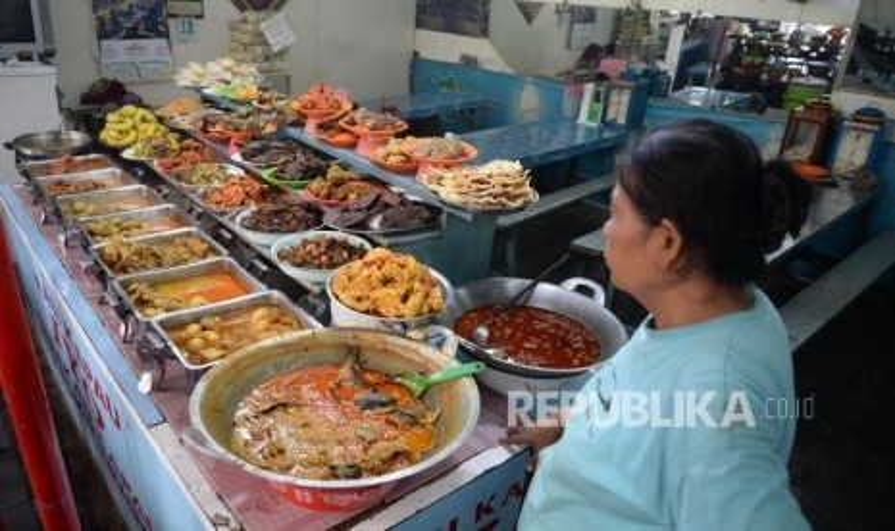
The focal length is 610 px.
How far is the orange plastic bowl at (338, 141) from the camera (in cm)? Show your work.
Edges: (315, 138), (357, 138)
True size across the line of sight ≈ 21.6 cm
Size in the image = 357 - 315 = 42 px
Distance from the camera = focal length × true size / size in the image = 610 × 21.6 / 42 = 313.7 cm
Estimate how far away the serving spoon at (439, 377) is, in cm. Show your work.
Edges: (397, 381), (484, 365)
True size across the line of sight ≈ 25.7 cm
Size in the image = √((484 - 397)² + (381 - 365)²) = 88 px
Distance from the camera = focal length × true size / size in the image = 610 × 25.7 / 88 = 178.1 cm
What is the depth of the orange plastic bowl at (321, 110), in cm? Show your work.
Edges: (291, 107), (352, 108)
True size across the line of sight ≈ 34.5 cm
Size in the image = √((352 - 291)² + (108 - 107)²) = 61 px
Distance from the camera = focal length × true size / size in the image = 610 × 34.5 / 61 = 345.0 cm
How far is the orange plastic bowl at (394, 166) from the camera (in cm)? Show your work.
Edges: (371, 161), (418, 164)
True size across the line of sight ≈ 21.6 cm
Size in the image = √((418 - 371)² + (164 - 161)²) = 47 px
Distance from the camera = focal length × true size / size in the image = 610 × 21.6 / 47 = 280.3 cm
